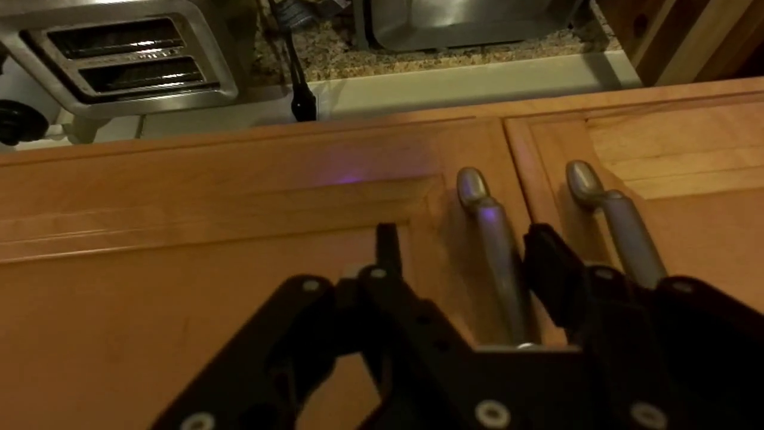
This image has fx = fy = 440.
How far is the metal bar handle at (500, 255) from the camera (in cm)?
17.9
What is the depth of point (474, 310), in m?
0.185
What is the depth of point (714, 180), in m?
0.215
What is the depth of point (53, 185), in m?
0.238
